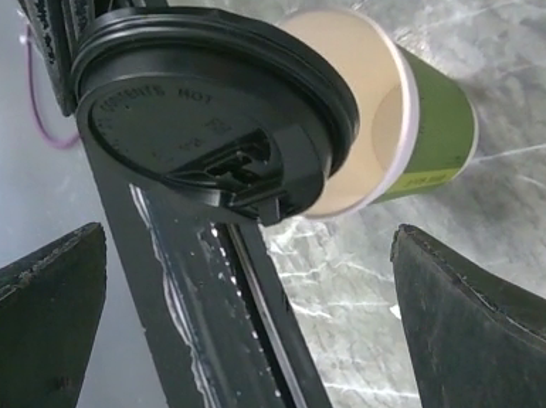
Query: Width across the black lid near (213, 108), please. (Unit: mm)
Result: 82 millimetres
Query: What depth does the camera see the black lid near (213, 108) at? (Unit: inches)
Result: 5.9 inches
